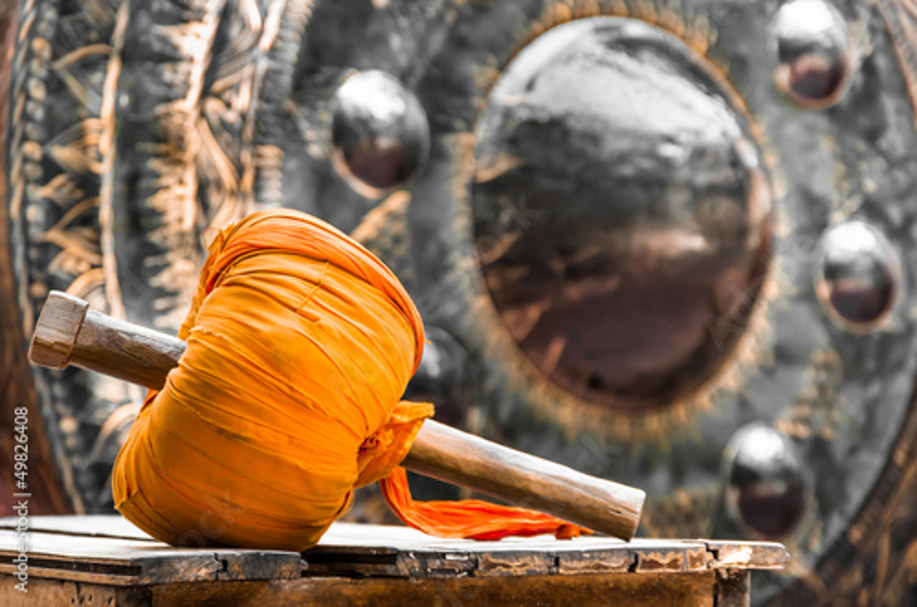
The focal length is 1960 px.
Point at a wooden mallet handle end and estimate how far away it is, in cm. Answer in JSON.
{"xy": [57, 331], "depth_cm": 119.5}
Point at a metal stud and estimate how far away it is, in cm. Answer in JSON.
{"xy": [376, 132], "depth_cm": 167.4}
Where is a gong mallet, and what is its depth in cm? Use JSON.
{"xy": [426, 452], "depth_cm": 124.8}
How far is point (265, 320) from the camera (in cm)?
114.5
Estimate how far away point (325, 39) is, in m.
1.682
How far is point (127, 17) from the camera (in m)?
1.644
